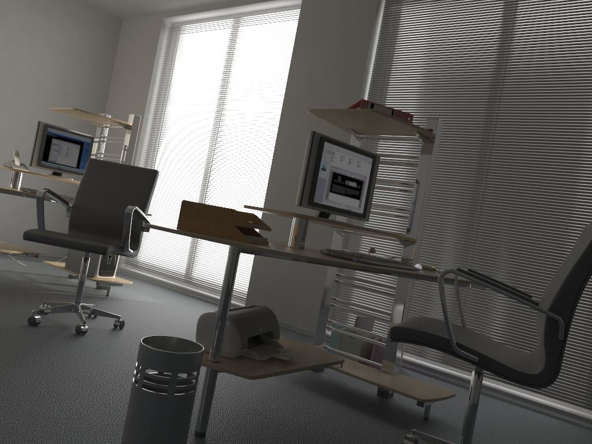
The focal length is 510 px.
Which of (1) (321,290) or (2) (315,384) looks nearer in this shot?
(2) (315,384)

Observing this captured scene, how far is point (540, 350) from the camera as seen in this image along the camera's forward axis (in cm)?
186

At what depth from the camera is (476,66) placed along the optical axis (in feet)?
12.1

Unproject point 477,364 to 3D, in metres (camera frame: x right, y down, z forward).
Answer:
(0.61, 0.48, 1.72)

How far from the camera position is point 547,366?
1.64 metres

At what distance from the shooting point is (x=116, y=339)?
2991 mm

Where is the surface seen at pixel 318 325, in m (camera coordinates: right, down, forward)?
(0.14, 0.63, 3.12)

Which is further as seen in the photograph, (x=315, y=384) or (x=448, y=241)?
(x=448, y=241)

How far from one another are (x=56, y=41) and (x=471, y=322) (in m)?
5.23

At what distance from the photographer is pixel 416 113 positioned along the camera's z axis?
12.9 ft

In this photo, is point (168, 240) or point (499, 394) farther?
point (168, 240)

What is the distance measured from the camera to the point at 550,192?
3.31m

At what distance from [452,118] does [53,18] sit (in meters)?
4.54

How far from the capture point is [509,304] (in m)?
3.37

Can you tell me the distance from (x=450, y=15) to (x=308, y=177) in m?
2.20

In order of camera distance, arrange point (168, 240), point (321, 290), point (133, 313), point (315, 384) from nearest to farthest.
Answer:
point (315, 384)
point (133, 313)
point (321, 290)
point (168, 240)

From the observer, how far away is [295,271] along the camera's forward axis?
14.2ft

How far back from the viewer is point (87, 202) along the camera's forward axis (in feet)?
11.1

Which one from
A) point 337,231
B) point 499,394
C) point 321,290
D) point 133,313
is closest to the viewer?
point 337,231

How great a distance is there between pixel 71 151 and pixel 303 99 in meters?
2.04

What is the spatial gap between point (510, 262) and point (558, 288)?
6.04ft

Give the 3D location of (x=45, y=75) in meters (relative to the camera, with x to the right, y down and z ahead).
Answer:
(-2.78, -1.63, 5.69)

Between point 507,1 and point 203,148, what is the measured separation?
318 centimetres
